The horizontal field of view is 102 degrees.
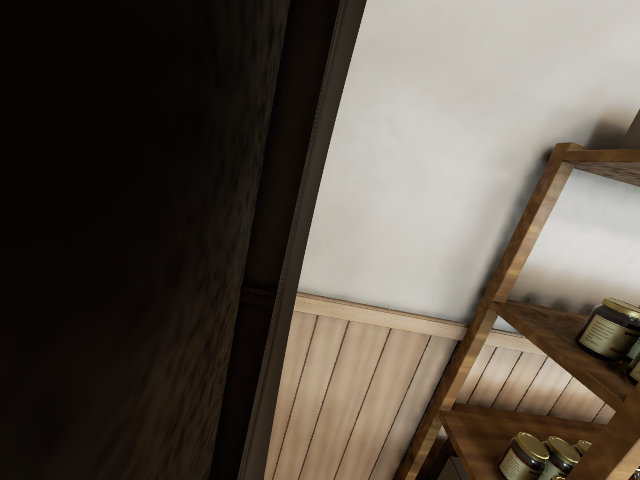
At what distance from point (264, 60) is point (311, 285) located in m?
0.556

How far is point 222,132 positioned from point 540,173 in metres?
0.822

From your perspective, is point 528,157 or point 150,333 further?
point 528,157

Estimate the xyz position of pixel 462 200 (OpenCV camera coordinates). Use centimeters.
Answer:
(39.5, -10.9, 71.6)

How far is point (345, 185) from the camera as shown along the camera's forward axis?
68.6 centimetres

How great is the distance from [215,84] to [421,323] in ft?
2.637

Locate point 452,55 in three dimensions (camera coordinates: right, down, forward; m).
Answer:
(0.312, -0.434, 0.608)

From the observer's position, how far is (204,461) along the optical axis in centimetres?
76.2

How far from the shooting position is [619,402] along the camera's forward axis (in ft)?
1.450

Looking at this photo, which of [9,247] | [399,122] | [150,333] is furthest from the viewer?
[399,122]

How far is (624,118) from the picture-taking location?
672mm

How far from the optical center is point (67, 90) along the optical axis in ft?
0.351

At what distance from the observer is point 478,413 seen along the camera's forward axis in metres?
0.886

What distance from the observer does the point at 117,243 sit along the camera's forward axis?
160 mm

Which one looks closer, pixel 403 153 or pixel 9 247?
pixel 9 247

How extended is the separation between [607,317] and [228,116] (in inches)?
32.25

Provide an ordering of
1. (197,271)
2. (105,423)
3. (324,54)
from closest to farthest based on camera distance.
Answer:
(105,423) < (197,271) < (324,54)

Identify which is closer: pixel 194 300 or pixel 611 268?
pixel 194 300

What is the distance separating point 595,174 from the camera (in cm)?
71.4

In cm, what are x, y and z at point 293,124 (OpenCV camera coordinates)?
(-6.4, -28.1, 62.8)

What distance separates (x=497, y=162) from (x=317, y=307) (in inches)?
25.06

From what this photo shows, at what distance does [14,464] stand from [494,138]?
88.9cm

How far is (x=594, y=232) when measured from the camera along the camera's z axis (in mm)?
767
